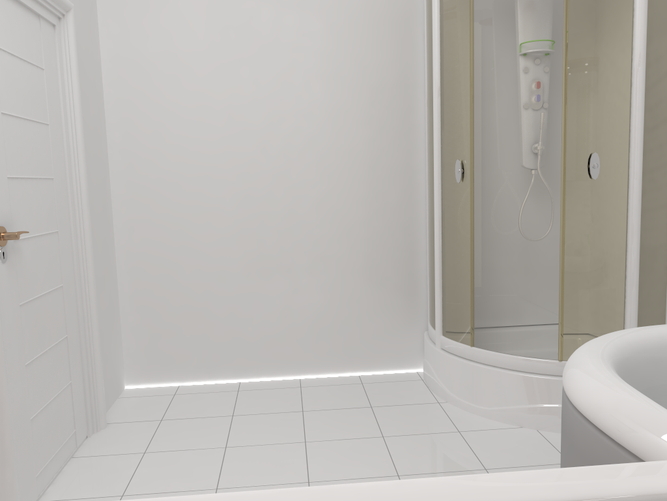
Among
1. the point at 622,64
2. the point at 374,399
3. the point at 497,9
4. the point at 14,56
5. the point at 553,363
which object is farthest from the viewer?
the point at 497,9

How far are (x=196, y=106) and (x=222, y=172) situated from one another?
0.37 meters

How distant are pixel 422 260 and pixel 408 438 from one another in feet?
3.59

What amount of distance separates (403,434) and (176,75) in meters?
2.10

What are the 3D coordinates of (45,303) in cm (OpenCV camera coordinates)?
(-108, 20, 217)

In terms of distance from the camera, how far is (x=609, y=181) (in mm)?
2341

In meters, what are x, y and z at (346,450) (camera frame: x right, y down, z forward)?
(0.05, 0.82, 2.36)

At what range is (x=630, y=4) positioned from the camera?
2260mm

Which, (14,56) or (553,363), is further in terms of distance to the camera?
(553,363)

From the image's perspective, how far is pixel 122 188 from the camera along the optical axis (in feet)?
10.0

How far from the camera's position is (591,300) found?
2.40 meters

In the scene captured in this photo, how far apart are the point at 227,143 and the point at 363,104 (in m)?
0.76

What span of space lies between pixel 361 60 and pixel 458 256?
3.88 feet

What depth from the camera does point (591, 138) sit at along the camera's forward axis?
2.32 metres

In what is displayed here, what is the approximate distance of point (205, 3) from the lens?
298 cm

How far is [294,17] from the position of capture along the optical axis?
3.03 meters

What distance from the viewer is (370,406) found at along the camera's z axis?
9.22 feet

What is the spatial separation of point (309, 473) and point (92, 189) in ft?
5.41

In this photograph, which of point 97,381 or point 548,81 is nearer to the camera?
point 97,381

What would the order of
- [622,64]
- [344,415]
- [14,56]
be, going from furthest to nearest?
1. [344,415]
2. [622,64]
3. [14,56]

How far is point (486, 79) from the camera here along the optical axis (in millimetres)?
3125

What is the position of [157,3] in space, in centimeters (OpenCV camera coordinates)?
(-90, -126, 296)

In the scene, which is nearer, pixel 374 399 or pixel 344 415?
pixel 344 415
